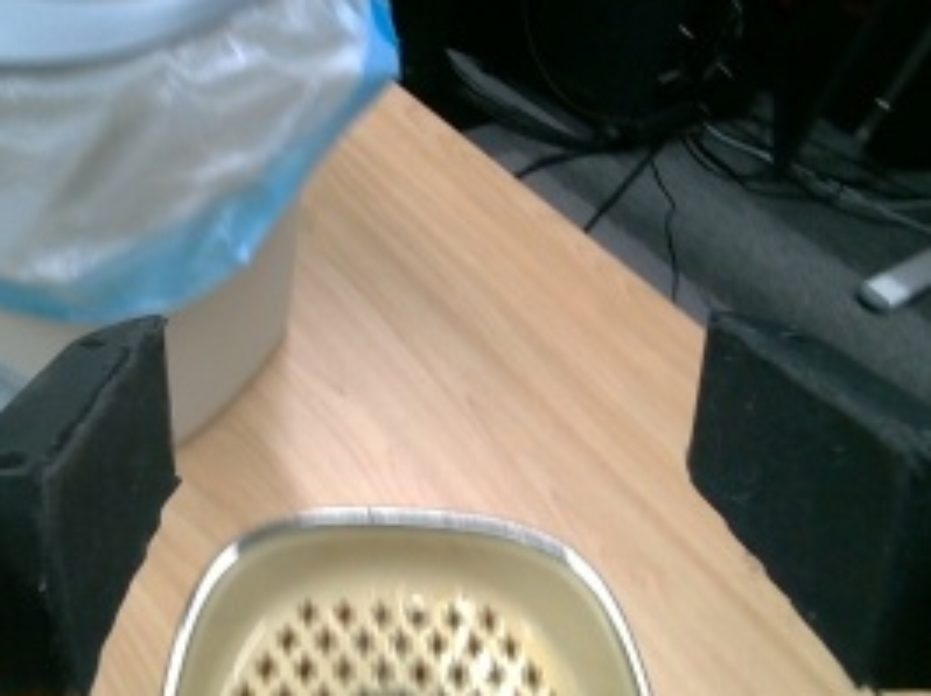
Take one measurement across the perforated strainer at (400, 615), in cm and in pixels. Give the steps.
Real size ~ 13.5 cm
Opposite edges: (187, 615), (617, 615)
Size in pixels = 617 - 187 = 430 px
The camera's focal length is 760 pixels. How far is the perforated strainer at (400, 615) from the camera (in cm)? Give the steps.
Distance from the camera = focal length * real size / size in pixels = 760 * 13.5 / 430 = 23.9 cm
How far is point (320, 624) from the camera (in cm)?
25.8
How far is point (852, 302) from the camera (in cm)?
159.6
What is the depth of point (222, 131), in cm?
26.3
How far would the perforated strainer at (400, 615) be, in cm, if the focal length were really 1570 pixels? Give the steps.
Distance from the camera = focal length * real size / size in pixels = 1570 * 13.5 / 430 = 49.3 cm
